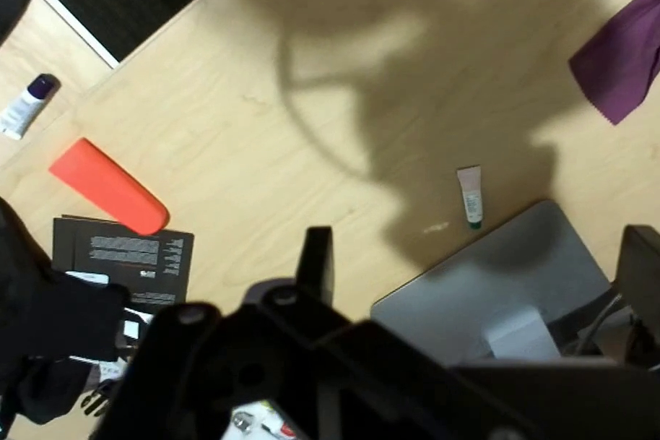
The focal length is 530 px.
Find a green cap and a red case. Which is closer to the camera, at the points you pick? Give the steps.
Green cap: pixel (475, 225), depth ≈ 56.1 cm
Red case: pixel (110, 186), depth ≈ 48.1 cm
Comparison: 48.1 < 56.1
Closer to the camera: red case
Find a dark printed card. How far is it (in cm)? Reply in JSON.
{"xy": [131, 254], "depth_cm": 53.2}
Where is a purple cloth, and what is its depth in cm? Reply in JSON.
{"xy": [636, 49], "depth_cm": 47.6}
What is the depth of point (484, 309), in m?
0.62
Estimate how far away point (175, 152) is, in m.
0.49
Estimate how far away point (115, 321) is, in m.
0.54
